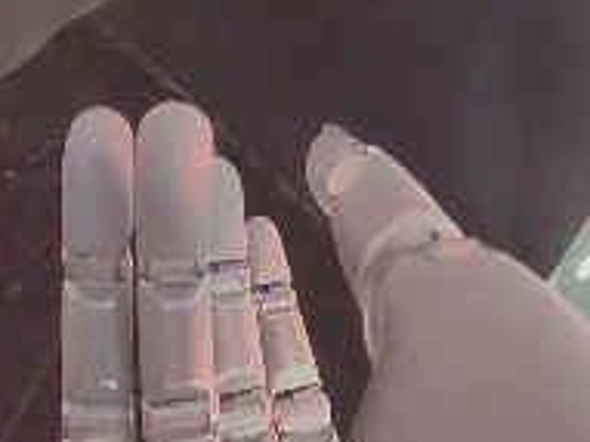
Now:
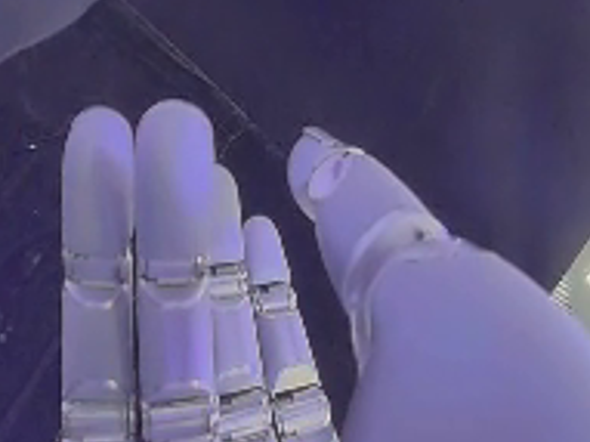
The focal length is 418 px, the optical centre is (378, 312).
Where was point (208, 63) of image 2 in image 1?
[186, 78]
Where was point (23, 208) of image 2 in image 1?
[3, 237]
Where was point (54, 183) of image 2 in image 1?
[33, 210]
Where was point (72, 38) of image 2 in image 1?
[48, 61]
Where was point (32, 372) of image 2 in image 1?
[18, 403]
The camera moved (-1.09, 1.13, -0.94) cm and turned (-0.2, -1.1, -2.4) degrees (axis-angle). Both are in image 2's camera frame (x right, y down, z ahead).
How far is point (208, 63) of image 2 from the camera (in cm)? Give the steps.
In image 1: (186, 78)
Lens distortion: too large to triangulate
Estimated depth ≈ 85.1 cm
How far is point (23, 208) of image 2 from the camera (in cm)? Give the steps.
In image 1: (3, 237)
Lens distortion: too large to triangulate
Estimated depth ≈ 53.1 cm
